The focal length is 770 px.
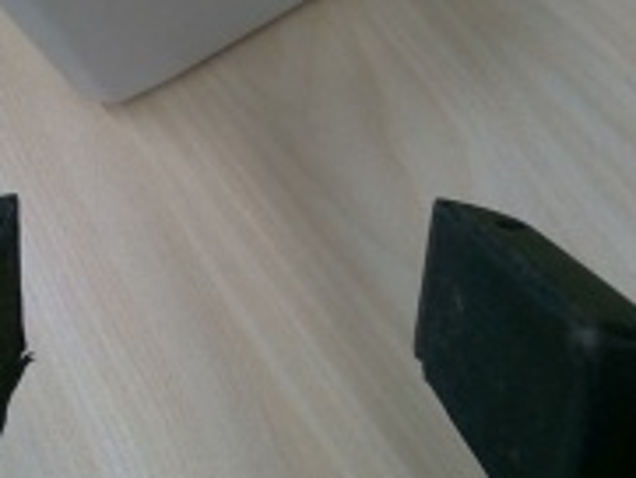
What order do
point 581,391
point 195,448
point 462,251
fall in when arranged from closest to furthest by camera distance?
point 581,391, point 462,251, point 195,448

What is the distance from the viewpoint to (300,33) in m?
0.231

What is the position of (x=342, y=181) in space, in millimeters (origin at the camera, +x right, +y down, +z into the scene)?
(6, -16, 221)

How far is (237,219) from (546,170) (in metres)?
0.083

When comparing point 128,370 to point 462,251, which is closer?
point 462,251

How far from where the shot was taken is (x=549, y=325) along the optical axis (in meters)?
0.081

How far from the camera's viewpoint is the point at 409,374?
0.209m

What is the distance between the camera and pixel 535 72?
0.227 metres

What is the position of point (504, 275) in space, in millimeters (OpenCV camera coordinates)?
(19, 4, 89)

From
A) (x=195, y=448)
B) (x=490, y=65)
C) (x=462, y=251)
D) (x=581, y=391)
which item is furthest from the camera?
(x=490, y=65)

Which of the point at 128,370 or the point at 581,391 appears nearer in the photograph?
the point at 581,391

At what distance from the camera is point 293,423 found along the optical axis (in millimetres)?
206

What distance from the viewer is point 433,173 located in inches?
8.68

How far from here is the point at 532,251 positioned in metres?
0.092

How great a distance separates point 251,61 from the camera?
0.230 meters

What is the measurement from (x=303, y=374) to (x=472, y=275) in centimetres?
12.0

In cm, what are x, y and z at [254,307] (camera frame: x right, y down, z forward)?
(-1.8, 1.9, 21.3)

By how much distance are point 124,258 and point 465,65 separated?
0.366 ft

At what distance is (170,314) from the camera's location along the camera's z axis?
0.698 feet

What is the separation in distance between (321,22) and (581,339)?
173mm

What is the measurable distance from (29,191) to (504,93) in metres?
0.140

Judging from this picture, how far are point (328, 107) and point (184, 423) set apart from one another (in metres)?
0.098

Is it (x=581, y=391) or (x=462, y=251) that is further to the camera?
(x=462, y=251)
